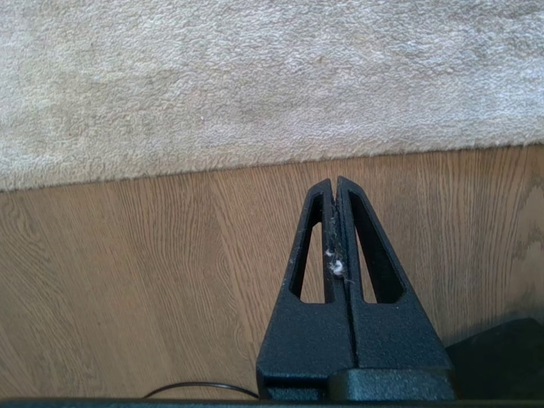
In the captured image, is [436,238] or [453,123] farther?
[436,238]

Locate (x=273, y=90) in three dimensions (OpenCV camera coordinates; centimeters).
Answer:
(0.3, -12.4, 40.6)

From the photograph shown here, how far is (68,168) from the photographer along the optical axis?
0.480 m

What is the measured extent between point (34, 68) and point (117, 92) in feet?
0.308

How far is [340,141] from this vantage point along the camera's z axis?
0.417 m

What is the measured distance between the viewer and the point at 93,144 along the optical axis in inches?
18.18

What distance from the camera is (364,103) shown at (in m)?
0.398

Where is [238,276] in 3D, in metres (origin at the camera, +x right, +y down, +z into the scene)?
(-0.046, 0.103, 0.523)

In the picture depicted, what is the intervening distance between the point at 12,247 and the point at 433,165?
58.7cm

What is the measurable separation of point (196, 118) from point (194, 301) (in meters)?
0.272

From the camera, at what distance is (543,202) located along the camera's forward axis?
42.1 cm

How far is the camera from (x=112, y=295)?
22.32 inches

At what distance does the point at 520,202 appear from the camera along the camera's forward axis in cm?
42.6

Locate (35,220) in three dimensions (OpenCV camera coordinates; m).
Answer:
(-0.323, 0.023, 0.529)

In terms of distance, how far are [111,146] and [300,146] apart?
22.8 cm

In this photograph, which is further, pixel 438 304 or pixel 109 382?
pixel 109 382

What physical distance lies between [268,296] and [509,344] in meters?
0.313

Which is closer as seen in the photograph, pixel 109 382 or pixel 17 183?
pixel 17 183

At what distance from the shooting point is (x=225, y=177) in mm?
464

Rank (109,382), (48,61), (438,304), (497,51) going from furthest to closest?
(109,382), (438,304), (48,61), (497,51)

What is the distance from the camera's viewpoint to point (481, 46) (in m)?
0.359

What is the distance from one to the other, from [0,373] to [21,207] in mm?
342

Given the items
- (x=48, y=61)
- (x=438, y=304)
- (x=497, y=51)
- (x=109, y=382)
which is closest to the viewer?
(x=497, y=51)
